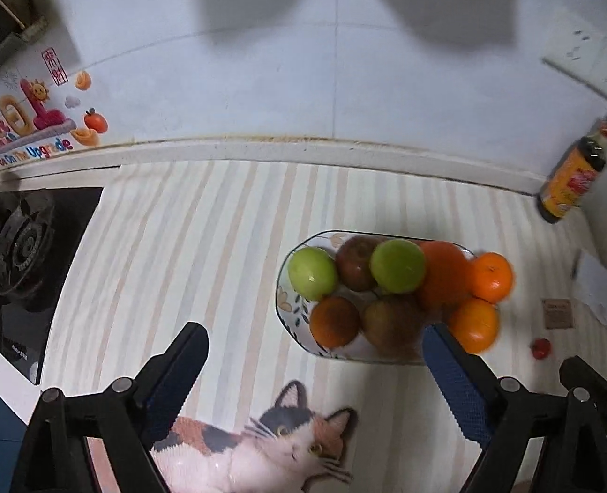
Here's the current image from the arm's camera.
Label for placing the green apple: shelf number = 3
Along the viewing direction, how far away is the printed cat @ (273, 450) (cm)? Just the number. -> 26.1
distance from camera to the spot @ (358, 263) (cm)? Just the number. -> 29.9
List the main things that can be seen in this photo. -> Fruit, plate, bottle, stove, wall sticker, cat picture, gripper
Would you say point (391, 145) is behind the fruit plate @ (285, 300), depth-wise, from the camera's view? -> Yes.
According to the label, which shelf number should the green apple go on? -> The green apple should go on shelf number 3.
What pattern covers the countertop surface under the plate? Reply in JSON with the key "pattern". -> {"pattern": "stripes"}
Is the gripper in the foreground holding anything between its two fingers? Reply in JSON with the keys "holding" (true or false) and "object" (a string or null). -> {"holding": false, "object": null}
